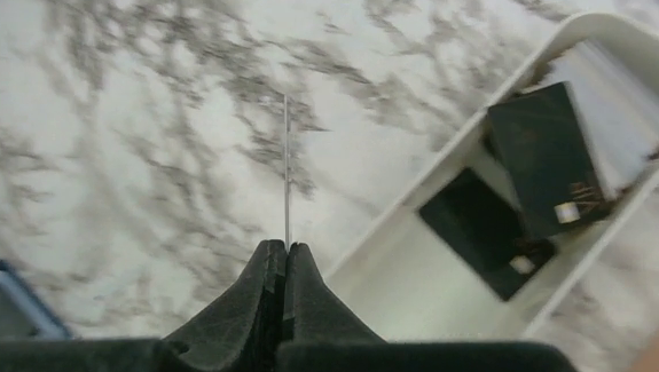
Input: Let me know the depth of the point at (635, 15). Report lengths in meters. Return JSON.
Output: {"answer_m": 0.407}
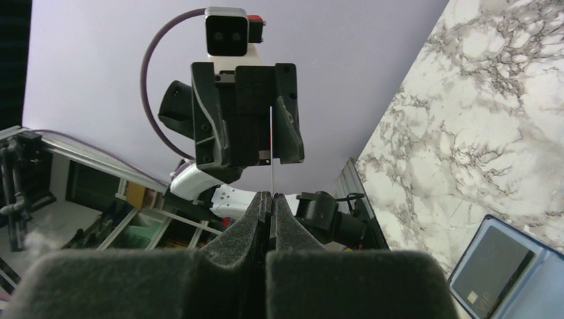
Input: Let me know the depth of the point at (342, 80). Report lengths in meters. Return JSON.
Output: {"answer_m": 0.743}
